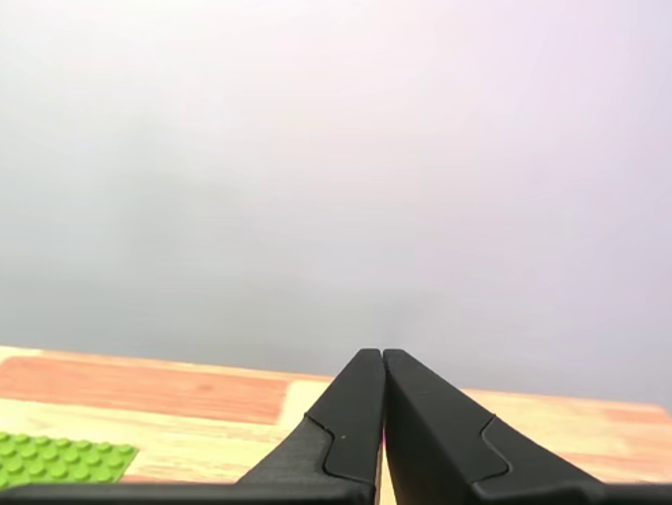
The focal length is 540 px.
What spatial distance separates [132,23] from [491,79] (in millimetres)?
616

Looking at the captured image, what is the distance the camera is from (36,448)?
1.307 ft

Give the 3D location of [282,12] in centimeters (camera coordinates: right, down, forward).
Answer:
(-8.8, -39.8, 91.1)

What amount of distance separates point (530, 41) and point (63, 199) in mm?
883

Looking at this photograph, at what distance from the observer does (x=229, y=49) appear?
3.059ft

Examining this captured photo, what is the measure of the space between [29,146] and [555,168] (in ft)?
3.13

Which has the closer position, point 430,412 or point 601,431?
point 430,412

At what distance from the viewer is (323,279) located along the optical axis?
1.03 metres

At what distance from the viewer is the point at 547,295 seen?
3.306ft

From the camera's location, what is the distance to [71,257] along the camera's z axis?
105.3 cm

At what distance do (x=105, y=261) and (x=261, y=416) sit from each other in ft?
2.36

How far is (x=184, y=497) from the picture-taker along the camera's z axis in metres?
0.03

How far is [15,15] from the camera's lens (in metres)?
0.94

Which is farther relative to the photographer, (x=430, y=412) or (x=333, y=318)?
(x=333, y=318)

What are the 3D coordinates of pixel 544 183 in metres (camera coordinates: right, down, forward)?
(0.369, -0.121, 0.952)

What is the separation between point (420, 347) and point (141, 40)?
2.483 feet

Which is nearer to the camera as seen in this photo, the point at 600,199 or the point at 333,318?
the point at 600,199

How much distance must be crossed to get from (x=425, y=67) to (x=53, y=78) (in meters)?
0.65

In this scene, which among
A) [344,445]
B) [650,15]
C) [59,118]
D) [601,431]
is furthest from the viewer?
[59,118]

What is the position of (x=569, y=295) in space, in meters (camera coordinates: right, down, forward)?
(0.438, 0.081, 1.004)

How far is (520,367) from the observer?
3.456 ft

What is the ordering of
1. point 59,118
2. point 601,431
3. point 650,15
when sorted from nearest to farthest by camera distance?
point 601,431 < point 650,15 < point 59,118

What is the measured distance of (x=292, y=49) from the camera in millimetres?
925
